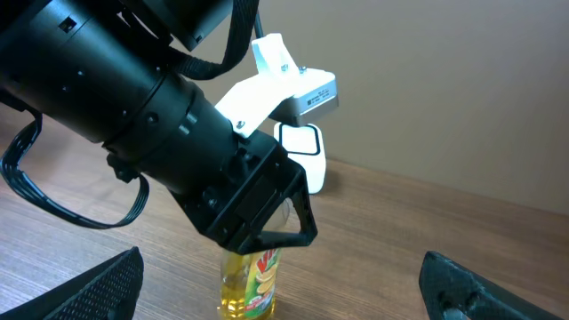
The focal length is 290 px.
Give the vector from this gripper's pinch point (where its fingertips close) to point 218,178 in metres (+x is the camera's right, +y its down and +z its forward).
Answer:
(-0.037, -0.024, 0.073)

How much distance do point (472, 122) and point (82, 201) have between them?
0.651m

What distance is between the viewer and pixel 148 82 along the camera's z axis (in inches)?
5.27

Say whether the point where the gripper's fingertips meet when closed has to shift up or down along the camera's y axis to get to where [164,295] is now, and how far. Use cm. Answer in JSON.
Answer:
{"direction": "down", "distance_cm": 10.1}

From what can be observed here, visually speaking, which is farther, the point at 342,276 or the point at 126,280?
the point at 342,276

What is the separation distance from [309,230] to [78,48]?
0.165 m

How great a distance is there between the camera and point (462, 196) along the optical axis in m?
0.555

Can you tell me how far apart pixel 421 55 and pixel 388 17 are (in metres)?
0.088

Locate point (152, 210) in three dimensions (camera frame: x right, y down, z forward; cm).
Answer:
(-18.1, 7.1, 40.3)

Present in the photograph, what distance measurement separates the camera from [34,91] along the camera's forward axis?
0.119m

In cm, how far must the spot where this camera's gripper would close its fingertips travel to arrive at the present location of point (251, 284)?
15.3

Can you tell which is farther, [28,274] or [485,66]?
[485,66]

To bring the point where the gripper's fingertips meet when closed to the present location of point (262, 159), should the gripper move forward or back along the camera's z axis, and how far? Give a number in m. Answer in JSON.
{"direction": "forward", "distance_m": 0.068}

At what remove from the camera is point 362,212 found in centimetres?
46.6

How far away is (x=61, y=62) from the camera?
11.6 cm

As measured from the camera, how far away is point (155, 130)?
140 mm

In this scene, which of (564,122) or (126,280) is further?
(564,122)

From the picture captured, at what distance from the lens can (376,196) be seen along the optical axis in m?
0.519

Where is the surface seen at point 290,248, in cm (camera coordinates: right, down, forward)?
(1.1, 11.5, 37.2)

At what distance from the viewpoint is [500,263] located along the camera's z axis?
39.4 cm

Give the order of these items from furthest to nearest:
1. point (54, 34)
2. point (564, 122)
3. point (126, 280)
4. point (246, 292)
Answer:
point (564, 122) → point (246, 292) → point (54, 34) → point (126, 280)

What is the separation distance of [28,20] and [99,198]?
36.2 cm

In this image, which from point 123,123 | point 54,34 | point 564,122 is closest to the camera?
point 54,34

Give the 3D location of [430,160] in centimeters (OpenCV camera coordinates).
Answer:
(29.7, 0.2, 57.3)

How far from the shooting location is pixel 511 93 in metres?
0.485

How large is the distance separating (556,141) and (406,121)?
9.68 inches

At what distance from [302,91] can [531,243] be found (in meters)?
0.492
